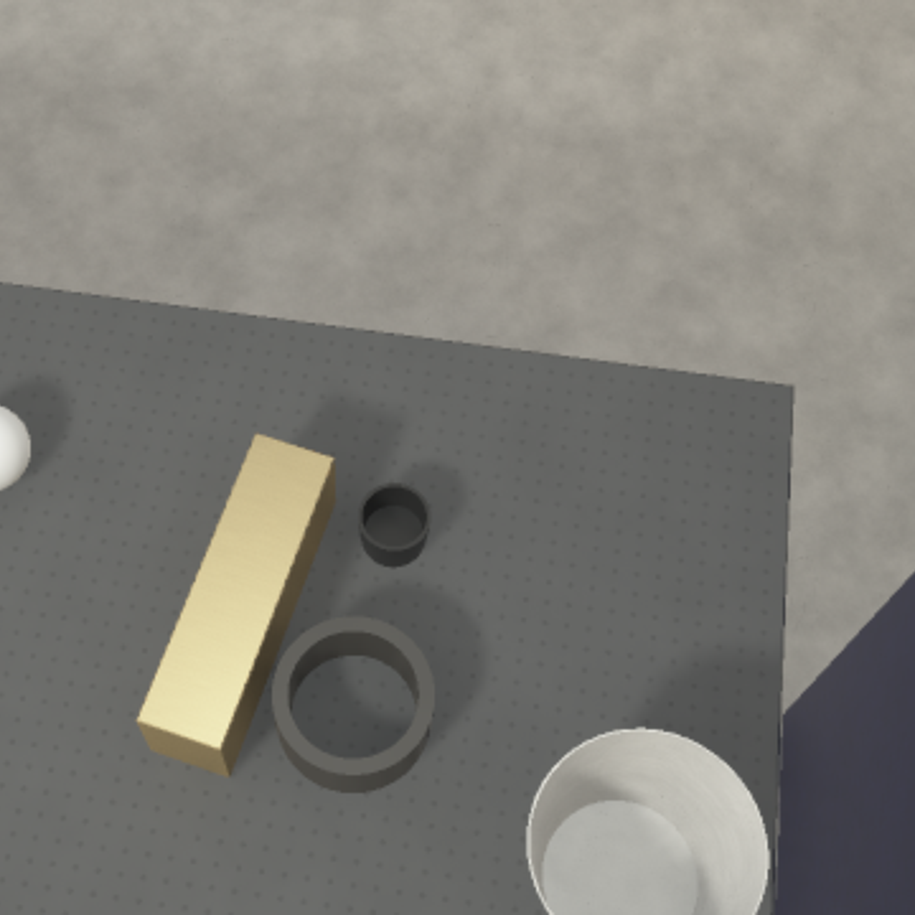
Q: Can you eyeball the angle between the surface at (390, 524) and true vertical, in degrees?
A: 90
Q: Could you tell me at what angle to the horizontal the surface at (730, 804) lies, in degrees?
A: 80
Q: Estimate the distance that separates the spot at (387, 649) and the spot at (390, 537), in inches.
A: 3
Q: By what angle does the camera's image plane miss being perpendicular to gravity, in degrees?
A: 24
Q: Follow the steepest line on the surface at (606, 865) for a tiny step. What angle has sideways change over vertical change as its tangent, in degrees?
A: 90
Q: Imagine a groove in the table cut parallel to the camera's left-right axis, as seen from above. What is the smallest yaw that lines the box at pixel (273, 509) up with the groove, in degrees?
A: 72
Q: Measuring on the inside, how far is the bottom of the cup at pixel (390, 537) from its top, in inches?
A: 1
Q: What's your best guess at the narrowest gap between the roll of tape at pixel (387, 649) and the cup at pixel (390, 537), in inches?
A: 2
